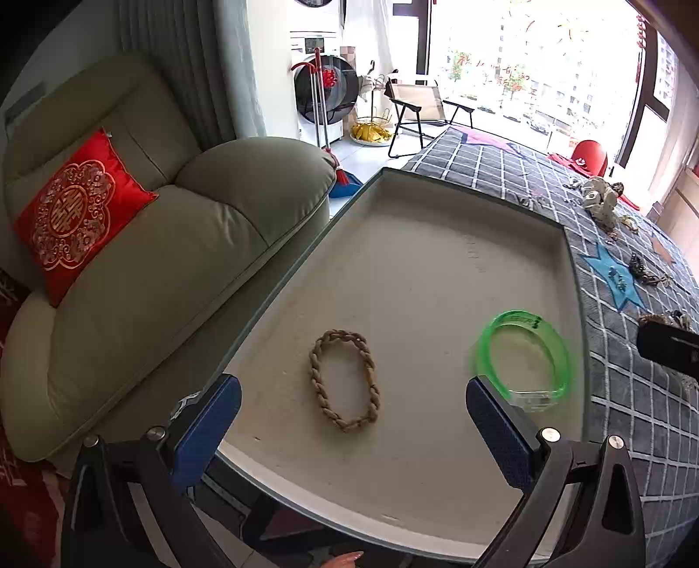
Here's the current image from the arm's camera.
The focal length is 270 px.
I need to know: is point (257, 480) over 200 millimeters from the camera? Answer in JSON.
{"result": false}
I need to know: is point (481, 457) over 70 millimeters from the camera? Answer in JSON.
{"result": true}
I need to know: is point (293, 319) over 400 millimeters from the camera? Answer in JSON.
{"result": false}
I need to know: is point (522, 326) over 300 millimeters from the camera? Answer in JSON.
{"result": false}
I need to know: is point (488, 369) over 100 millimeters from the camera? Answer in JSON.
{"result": true}
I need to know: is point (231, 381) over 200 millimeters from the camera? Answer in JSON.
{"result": false}
